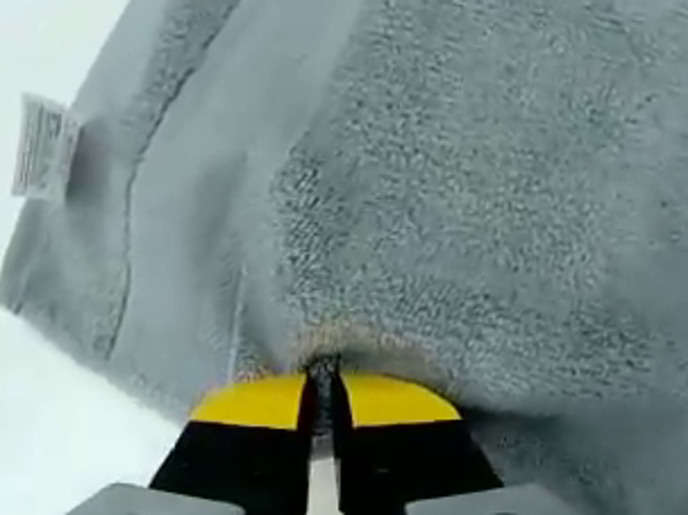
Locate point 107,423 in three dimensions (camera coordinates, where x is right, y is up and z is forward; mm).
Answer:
(-78, -60, 144)

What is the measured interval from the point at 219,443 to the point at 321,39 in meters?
0.116

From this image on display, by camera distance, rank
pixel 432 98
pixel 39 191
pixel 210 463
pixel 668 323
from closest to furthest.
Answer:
pixel 210 463, pixel 668 323, pixel 432 98, pixel 39 191

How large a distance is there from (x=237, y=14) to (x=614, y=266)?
0.142 m

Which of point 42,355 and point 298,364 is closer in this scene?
point 298,364

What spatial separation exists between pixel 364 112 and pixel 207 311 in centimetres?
7.1

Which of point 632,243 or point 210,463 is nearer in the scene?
point 210,463

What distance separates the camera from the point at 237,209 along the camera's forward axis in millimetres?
133

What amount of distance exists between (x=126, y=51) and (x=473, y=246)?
14.2cm

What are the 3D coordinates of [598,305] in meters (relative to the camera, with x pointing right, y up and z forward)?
(0.063, -0.015, 0.108)

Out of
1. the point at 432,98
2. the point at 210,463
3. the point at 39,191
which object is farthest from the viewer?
the point at 39,191

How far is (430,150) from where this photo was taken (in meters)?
0.124

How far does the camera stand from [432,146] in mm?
124

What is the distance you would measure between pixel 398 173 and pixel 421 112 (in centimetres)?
1.9

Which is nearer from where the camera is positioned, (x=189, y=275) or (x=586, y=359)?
(x=586, y=359)

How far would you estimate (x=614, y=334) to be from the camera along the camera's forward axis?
0.348 ft

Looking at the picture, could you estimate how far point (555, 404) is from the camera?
0.107m

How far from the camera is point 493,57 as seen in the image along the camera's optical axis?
0.124 meters

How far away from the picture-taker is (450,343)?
0.113 metres

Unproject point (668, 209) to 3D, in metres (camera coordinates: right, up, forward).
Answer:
(0.088, 0.008, 0.109)

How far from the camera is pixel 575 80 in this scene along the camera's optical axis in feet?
0.391

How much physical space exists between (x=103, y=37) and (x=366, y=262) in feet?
0.483

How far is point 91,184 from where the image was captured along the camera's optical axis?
14.7 centimetres
